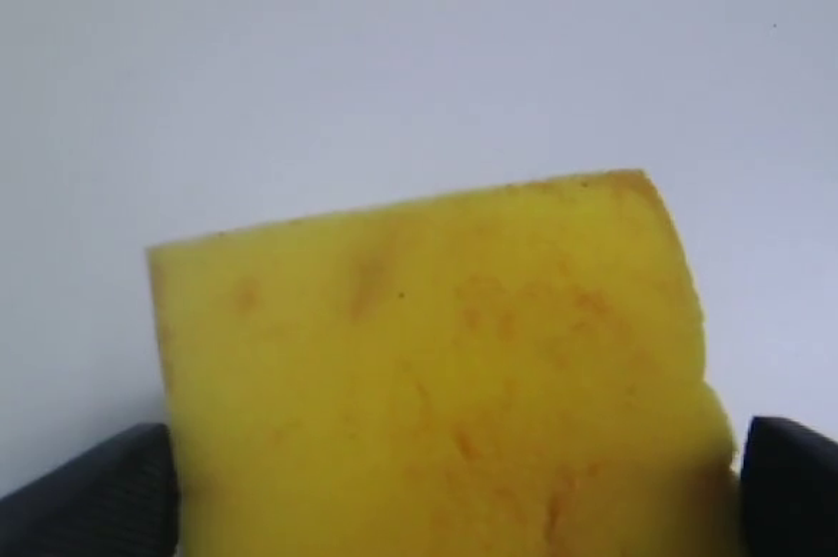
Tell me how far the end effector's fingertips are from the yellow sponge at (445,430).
The straight-line distance between the gripper tips and the yellow sponge at (445,430) is 1.2cm.
